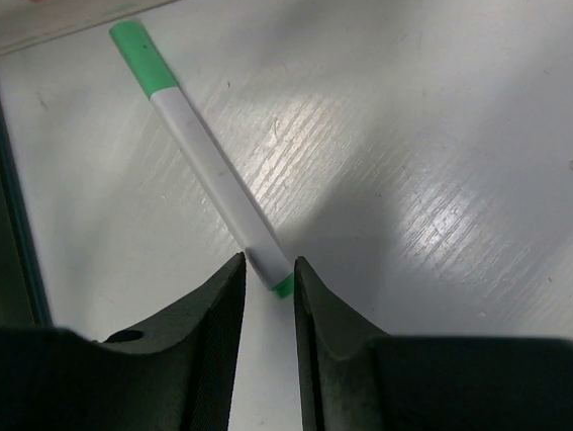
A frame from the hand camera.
If I'm looking through this camera, how far away is the spot at pixel (x=359, y=204), in cm?
About 15 cm from the camera.
distance from camera to the spot at pixel (x=20, y=265), in cm?
19 cm or so.
How far off is the loose green-tipped marker located at (x=208, y=159) from whoever took this picture, in cm?
16 cm or so.
For this image, is the spot at pixel (x=129, y=197) less than 9.3 cm away from the camera? Write 1 for yes and 0 for no.
0
From this vantage point, how far off is the spot at pixel (x=469, y=173), in cm?
14 cm, roughly.
